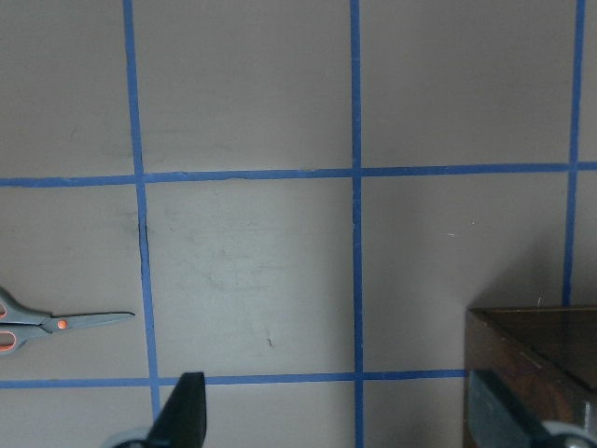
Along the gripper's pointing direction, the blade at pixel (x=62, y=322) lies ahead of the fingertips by 30.9 cm.
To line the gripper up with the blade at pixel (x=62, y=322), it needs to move 27.6 cm to the left.
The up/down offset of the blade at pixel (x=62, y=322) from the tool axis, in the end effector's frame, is 8.3 cm down.
